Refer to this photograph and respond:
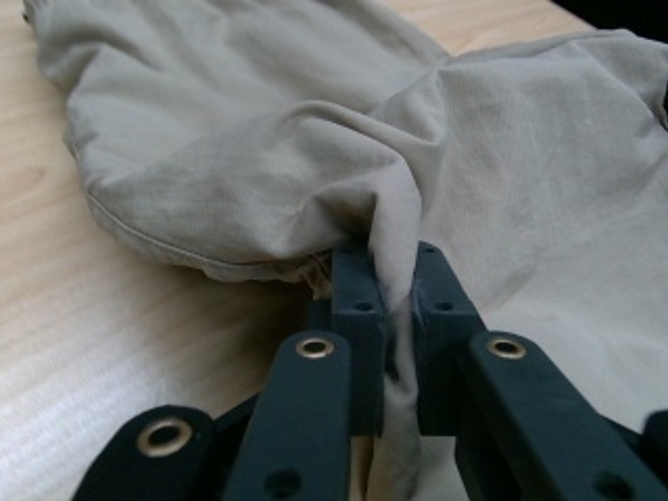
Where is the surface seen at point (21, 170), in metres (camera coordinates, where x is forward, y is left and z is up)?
(0.219, 0.151, 0.039)

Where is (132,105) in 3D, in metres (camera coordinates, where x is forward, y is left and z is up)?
(0.195, 0.087, 0.063)

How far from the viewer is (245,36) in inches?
9.06

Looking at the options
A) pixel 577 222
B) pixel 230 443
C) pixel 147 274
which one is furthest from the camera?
pixel 147 274

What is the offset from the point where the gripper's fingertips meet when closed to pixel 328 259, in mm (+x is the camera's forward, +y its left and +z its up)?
(5, 12, 5)

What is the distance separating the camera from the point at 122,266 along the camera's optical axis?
0.198 m

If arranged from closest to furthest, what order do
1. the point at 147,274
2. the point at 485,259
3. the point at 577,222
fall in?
the point at 485,259, the point at 577,222, the point at 147,274

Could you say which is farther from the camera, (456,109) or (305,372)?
(456,109)

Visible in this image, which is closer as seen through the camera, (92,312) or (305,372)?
(305,372)

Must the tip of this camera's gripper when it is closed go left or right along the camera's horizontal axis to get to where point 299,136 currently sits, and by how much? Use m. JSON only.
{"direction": "left", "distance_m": 0.020}

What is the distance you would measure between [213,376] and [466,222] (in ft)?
0.366

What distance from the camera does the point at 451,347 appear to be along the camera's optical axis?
79mm

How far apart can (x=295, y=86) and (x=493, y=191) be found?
4.45 inches

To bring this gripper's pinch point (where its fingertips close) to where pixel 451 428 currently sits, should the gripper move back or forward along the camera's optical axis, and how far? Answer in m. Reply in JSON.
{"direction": "back", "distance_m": 0.032}

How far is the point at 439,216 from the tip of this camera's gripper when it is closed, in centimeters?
4.2

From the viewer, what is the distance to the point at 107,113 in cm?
18.3

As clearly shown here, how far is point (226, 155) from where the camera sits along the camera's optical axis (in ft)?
0.414

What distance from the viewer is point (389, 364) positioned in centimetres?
8.8

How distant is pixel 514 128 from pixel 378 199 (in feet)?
0.290

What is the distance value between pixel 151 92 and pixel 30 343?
0.115m

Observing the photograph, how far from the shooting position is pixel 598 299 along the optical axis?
0.170 m

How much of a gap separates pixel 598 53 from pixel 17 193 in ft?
0.858

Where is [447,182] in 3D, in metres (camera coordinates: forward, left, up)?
(0.149, -0.037, 0.022)

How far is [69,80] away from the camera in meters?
0.222

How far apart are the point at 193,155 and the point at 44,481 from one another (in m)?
0.117

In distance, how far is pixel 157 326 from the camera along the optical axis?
0.607 feet
